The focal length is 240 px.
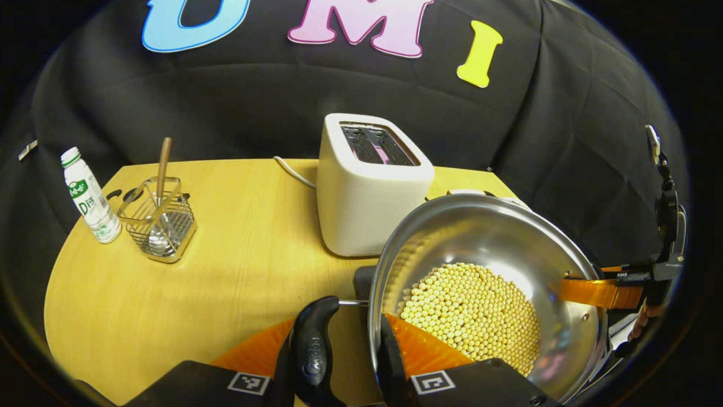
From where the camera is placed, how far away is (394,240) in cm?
15.3

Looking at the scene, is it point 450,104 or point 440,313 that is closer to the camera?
point 440,313

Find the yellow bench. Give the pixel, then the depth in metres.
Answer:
[166,295], 0.208 metres

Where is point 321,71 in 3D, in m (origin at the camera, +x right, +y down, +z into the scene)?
(-0.094, -0.381, 0.508)

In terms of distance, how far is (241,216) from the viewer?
0.36 metres

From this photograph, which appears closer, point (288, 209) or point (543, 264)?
point (543, 264)

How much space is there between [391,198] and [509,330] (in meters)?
0.21

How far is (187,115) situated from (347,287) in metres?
0.61

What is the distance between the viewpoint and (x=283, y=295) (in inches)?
10.43

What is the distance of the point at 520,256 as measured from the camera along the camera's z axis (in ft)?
0.74

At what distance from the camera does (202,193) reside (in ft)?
1.28

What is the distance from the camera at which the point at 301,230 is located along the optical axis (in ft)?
1.20

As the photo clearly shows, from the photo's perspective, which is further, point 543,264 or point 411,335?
point 543,264

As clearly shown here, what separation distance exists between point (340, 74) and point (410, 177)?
45.2cm

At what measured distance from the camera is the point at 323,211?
1.085 feet

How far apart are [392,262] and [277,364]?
9.8cm

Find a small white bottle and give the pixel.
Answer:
(89, 197)

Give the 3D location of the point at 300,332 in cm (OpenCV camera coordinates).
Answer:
(-3.0, 7.3, 9.9)

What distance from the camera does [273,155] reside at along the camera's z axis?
0.64 metres

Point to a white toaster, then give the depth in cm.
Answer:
[369, 186], 25.0 cm

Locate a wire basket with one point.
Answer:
(160,218)

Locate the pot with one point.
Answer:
(495, 237)
